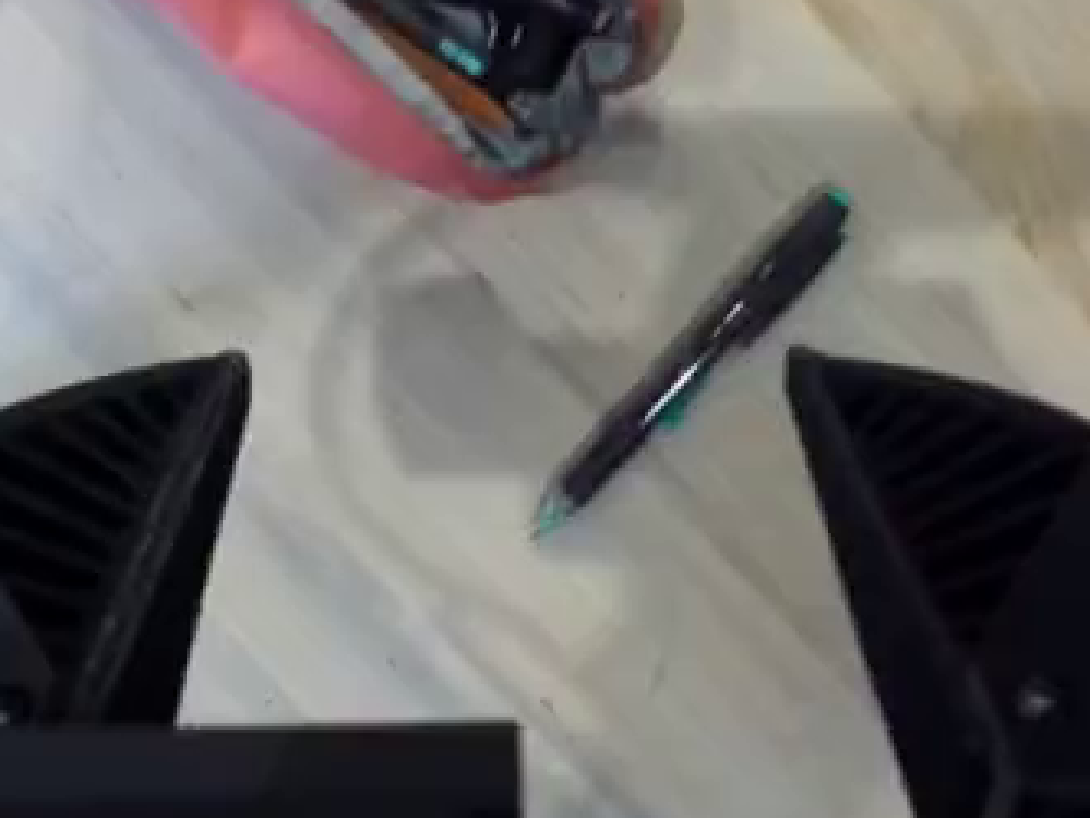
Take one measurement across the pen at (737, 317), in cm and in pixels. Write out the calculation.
Physical span ≈ 14.8 cm
Edge pixels: (535, 538), (846, 198)
Span in pixels = √((846 - 535)² + (538 - 198)²) = 461 px
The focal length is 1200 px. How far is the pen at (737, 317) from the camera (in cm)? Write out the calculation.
Depth = focal length × physical span / span in pixels = 1200 × 14.8 / 461 = 38.5 cm
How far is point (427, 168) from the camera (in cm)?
29.8
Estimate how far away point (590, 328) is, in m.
0.39
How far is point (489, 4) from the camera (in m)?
0.34
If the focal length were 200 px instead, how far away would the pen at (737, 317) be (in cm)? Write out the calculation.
Depth = focal length × physical span / span in pixels = 200 × 14.8 / 461 = 6.4 cm
